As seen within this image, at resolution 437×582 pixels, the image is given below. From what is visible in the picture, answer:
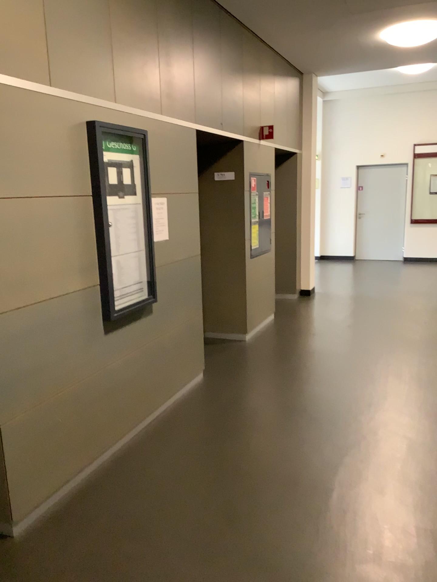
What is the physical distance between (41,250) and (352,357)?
10.5ft

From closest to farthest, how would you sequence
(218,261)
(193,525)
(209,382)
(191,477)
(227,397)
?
(193,525)
(191,477)
(227,397)
(209,382)
(218,261)

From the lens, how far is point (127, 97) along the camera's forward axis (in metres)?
2.97

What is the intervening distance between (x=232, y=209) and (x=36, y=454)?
321 centimetres

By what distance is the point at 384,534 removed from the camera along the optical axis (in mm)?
2264

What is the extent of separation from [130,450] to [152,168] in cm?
185

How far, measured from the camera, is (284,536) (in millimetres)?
2270

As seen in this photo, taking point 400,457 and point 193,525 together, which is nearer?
point 193,525

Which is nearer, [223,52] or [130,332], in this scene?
[130,332]

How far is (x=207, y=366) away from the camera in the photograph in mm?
4492

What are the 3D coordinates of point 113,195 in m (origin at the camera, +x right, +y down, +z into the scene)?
(-0.62, -0.53, 2.91)

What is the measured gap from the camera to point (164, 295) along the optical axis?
3.51 m

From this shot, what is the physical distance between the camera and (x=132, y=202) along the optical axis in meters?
3.07

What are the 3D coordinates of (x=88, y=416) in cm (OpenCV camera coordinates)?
(-74, 75, 278)

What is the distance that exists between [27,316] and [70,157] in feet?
2.84

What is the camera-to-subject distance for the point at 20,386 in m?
2.30

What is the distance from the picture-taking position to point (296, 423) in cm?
336

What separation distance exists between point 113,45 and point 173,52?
774mm

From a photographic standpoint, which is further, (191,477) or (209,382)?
(209,382)

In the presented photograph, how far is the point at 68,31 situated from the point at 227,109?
2242 millimetres

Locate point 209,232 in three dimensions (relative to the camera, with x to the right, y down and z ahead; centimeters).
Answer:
(-8, -54, 494)

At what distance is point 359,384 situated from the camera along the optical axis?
3949mm

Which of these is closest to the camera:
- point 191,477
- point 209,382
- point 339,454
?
point 191,477
